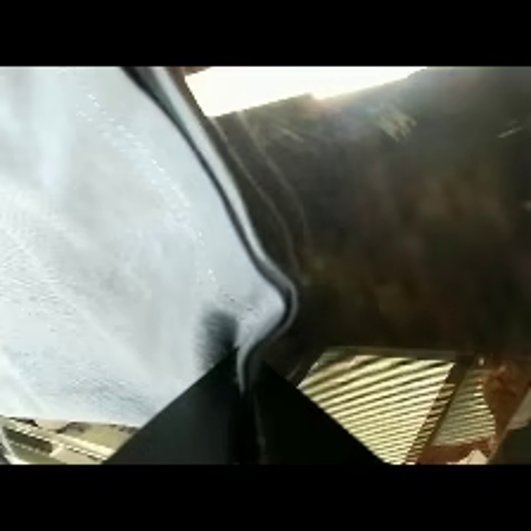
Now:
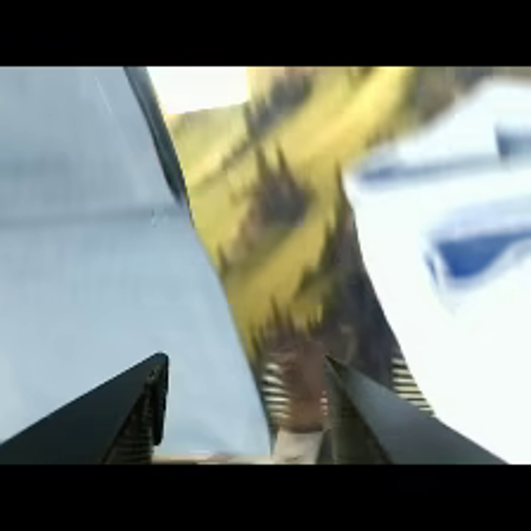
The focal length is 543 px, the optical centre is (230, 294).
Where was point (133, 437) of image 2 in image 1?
on the gripper
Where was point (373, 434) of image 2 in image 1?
on the gripper
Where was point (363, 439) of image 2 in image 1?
on the gripper
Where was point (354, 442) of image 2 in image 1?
on the gripper
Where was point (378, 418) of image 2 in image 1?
on the gripper
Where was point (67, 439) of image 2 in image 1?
on the gripper
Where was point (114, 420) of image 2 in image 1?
on the gripper
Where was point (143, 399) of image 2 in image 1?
on the gripper
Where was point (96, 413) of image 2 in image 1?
on the gripper
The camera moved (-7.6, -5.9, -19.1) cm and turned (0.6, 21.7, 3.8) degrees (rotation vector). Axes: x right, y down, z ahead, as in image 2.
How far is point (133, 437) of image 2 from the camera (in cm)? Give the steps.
Match in image 1: it moves with the camera, so can't triangulate
Estimated depth: about 16.4 cm
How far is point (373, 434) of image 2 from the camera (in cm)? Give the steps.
Match in image 1: it moves with the camera, so can't triangulate
Estimated depth: about 14.9 cm
